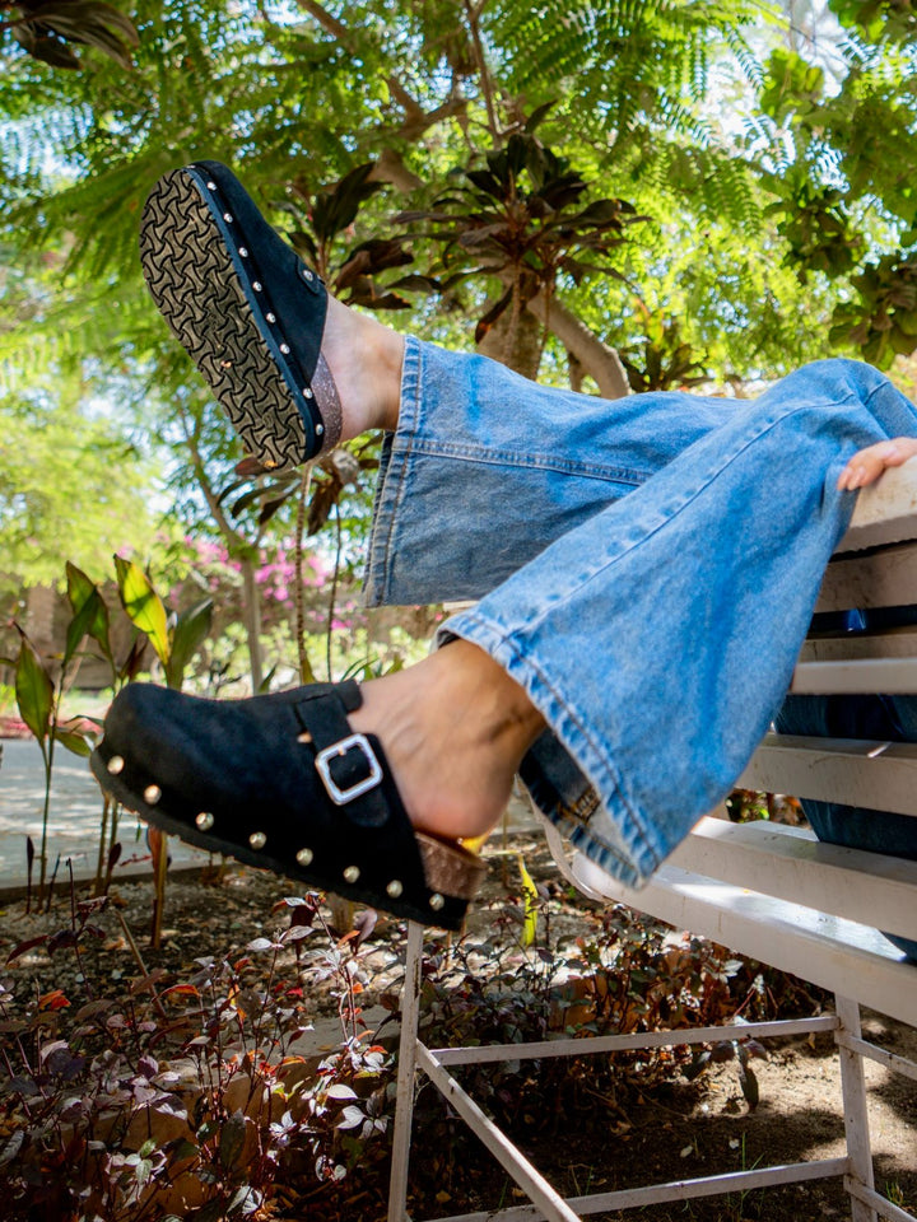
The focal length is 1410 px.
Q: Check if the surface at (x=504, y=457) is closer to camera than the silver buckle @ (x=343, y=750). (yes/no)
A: no
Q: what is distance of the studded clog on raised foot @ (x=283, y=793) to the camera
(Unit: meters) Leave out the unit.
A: 0.844
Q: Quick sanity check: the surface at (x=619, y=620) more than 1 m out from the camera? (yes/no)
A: no
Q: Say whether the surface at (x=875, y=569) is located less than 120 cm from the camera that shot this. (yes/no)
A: yes
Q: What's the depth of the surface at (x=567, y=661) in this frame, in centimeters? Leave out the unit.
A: 80.6
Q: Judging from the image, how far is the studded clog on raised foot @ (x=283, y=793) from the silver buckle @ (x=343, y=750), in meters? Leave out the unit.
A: 0.045
